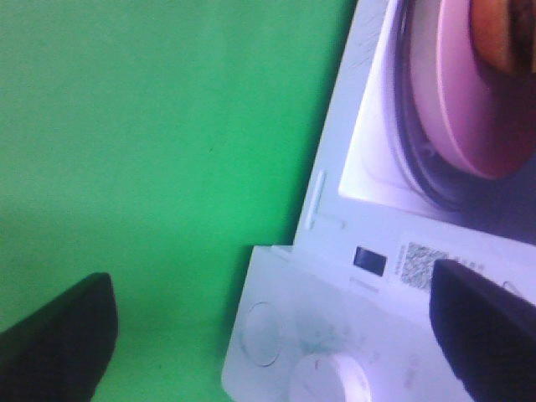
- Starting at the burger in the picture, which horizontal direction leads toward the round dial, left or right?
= left
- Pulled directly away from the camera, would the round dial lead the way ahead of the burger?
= no
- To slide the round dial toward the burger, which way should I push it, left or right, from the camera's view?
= right
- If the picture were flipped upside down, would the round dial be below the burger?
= no
